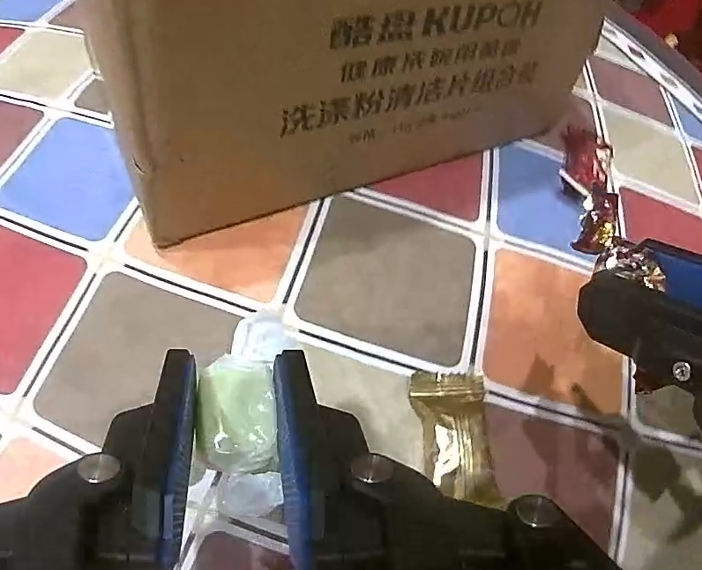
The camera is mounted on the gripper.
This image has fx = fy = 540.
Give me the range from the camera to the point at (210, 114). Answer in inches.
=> I'd estimate 6.4 inches.
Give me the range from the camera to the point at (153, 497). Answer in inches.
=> I'd estimate 2.9 inches.
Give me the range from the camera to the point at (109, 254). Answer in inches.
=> I'd estimate 8.1 inches.
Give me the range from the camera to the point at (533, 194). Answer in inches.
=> I'd estimate 10.4 inches.
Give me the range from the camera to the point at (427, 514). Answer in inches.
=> I'd estimate 2.9 inches.
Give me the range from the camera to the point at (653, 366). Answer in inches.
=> I'd estimate 4.5 inches.
